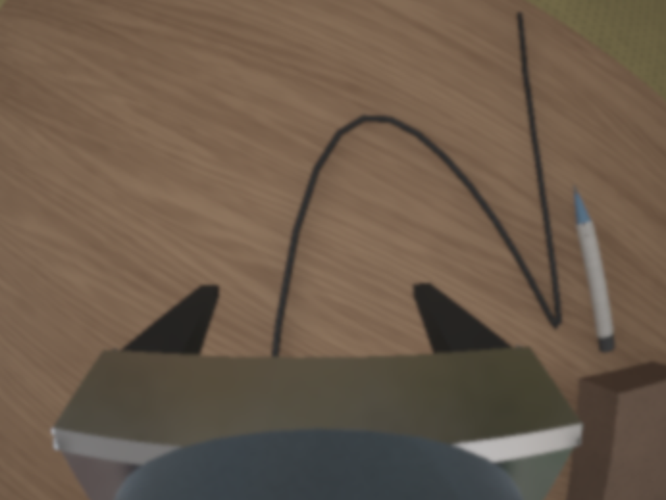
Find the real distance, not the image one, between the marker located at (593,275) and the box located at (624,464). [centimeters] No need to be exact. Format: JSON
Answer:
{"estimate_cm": 13}
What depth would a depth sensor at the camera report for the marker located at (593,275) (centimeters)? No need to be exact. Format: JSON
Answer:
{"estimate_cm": 24}
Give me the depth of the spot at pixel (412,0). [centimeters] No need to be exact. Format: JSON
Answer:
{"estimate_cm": 26}
